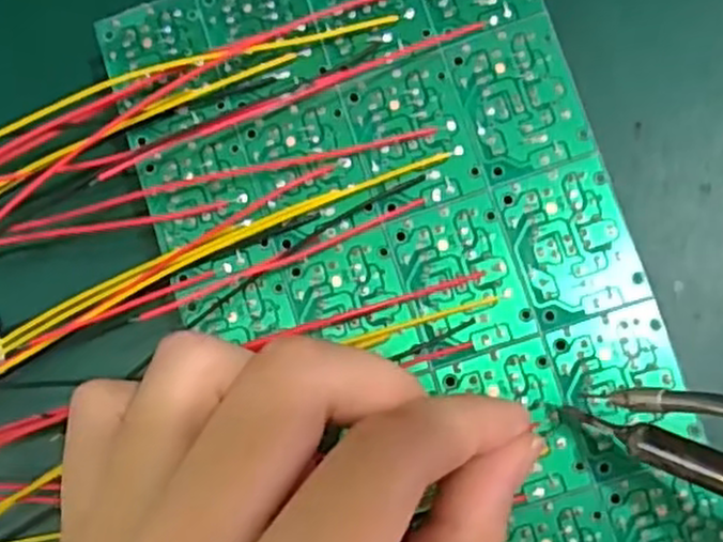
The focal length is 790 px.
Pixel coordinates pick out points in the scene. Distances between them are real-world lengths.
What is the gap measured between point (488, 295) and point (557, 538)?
0.181ft

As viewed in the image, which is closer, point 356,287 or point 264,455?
point 264,455

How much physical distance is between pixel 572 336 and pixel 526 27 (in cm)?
7.2

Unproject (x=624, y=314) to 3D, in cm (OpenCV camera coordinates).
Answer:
(5.8, 1.0, 17.7)

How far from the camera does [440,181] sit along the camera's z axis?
0.602 ft

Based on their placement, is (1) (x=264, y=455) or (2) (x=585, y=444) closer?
(1) (x=264, y=455)

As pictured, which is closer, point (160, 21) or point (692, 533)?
point (692, 533)

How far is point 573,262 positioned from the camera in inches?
7.06

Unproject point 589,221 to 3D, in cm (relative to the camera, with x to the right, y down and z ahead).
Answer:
(5.1, -1.1, 18.0)

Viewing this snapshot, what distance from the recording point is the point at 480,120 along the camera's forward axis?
7.29 inches

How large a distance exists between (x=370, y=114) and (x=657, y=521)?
111 mm

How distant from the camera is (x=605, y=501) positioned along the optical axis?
17.2 centimetres

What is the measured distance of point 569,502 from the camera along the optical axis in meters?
0.17

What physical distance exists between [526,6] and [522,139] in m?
0.03

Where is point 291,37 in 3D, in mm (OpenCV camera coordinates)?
(-17, -55, 191)

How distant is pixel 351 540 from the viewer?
0.405 ft

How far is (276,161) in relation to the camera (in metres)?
0.19

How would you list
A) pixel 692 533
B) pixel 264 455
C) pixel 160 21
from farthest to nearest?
pixel 160 21 → pixel 692 533 → pixel 264 455

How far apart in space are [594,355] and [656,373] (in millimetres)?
14

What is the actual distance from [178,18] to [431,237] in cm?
8.1

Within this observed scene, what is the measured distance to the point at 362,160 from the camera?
0.19 m

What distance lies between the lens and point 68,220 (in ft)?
0.62

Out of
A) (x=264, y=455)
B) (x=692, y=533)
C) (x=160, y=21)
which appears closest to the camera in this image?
(x=264, y=455)
